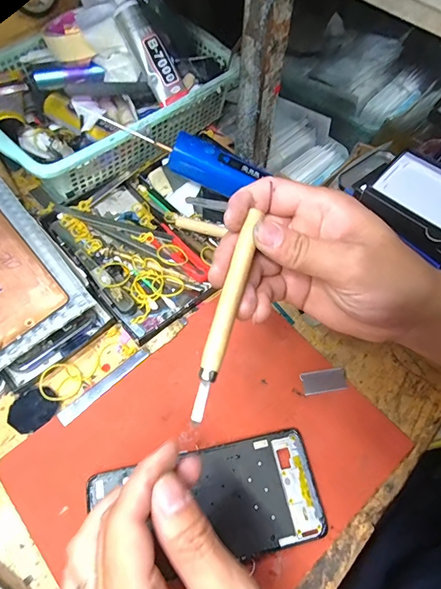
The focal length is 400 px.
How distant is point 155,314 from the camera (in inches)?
14.28

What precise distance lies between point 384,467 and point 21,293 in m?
0.317

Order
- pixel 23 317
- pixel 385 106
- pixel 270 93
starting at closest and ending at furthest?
pixel 23 317 → pixel 270 93 → pixel 385 106

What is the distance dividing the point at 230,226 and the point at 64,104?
30.3 cm

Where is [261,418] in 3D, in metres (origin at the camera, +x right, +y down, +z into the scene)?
(0.033, 0.100, 0.320)

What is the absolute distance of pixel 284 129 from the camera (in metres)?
0.588

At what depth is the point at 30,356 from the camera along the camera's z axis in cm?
33.9

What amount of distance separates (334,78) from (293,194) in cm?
52.1

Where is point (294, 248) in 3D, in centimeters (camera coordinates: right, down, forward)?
(4.3, -2.7, 23.1)

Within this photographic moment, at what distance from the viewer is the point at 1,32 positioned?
40.9 centimetres

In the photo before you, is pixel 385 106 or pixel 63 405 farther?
pixel 385 106

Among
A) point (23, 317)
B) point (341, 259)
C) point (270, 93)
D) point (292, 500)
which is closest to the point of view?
point (341, 259)

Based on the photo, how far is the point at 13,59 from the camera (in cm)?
42.5

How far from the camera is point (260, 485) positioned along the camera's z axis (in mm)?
290

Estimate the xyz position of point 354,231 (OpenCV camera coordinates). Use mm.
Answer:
(77, -37, 228)

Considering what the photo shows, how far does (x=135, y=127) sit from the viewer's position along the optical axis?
0.381 m

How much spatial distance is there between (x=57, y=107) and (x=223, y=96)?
18.0 cm

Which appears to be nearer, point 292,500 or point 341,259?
point 341,259

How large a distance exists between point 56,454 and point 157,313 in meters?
0.136

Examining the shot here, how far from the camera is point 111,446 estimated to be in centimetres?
30.7

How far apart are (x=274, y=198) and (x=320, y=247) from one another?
0.045 meters

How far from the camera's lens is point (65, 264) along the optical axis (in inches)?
13.53
